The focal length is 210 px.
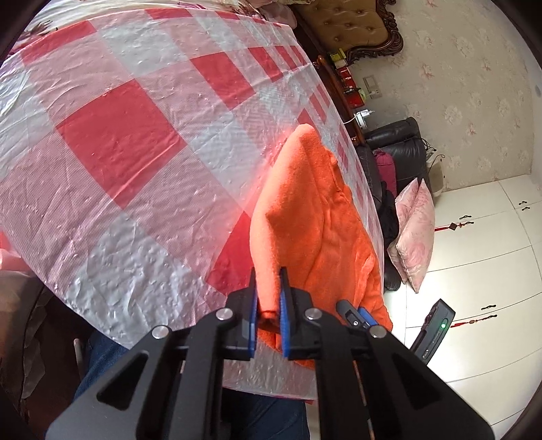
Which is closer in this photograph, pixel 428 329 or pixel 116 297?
pixel 116 297

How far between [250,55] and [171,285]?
0.812ft

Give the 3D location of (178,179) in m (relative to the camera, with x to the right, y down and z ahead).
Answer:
(-0.050, -0.023, 0.104)

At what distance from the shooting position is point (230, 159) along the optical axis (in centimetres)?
13.9

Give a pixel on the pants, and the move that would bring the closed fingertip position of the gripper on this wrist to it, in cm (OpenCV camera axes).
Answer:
(305,219), offset (3.1, -3.7, 4.8)

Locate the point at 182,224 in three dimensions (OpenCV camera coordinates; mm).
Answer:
(-45, 1, 102)

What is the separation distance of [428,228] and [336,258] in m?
1.181

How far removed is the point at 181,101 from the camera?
10.9cm

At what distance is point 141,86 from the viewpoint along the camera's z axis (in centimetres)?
8.5

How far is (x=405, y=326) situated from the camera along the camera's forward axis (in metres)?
1.027

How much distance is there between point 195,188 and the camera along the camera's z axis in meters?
0.113

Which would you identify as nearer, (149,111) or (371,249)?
(149,111)

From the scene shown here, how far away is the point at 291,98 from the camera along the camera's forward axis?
247 mm

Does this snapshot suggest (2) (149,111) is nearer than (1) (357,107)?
Yes

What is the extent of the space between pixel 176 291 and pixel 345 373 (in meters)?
0.083

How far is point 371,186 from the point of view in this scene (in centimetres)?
84.0

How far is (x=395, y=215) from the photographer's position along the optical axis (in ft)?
3.214

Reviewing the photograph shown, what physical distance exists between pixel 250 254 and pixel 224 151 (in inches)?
2.86
